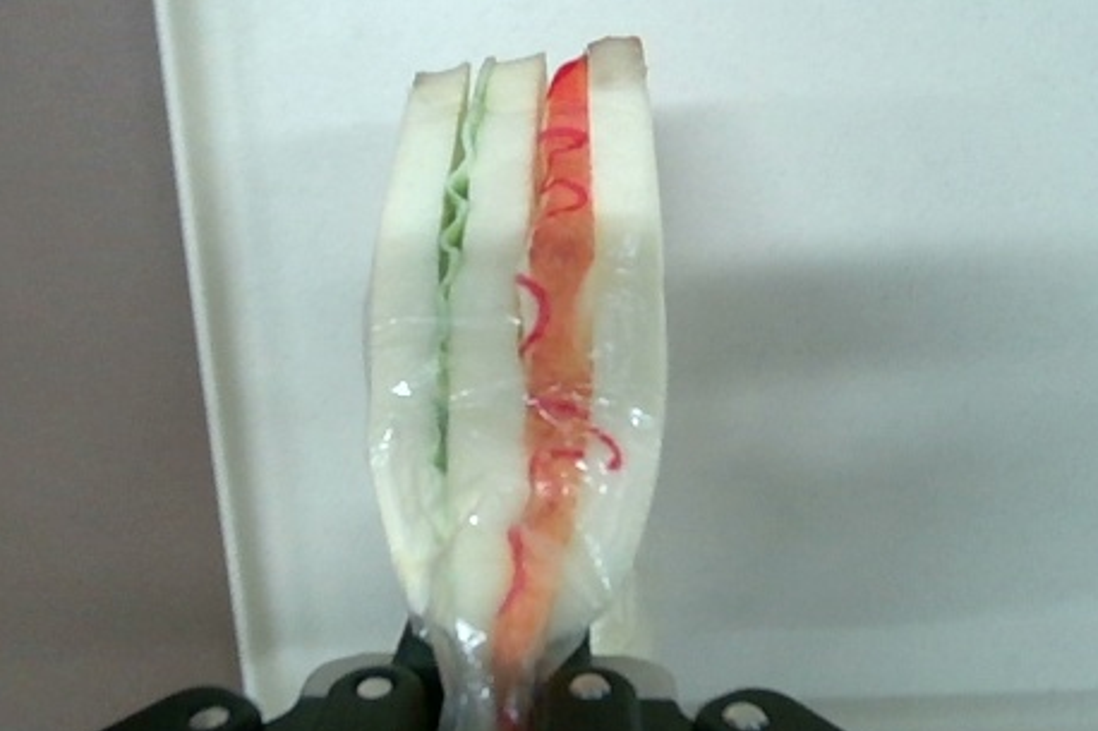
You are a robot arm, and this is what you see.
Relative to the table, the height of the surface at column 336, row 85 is 0.0 cm.
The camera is 25.4 cm above the table.
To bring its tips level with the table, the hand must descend 10.5 cm.
